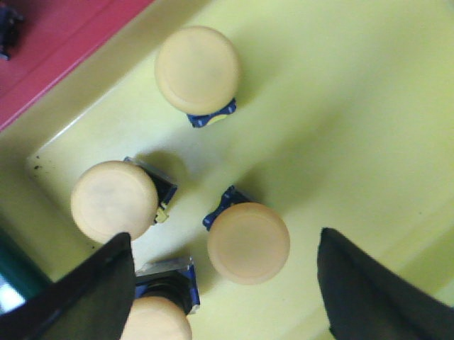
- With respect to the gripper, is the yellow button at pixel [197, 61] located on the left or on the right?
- Left.
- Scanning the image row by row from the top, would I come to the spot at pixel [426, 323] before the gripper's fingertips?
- No.
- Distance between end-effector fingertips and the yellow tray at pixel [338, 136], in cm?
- 14.5 cm.
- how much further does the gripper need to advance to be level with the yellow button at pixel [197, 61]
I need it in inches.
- 2.4 in.
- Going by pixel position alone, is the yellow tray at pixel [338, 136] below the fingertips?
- No.
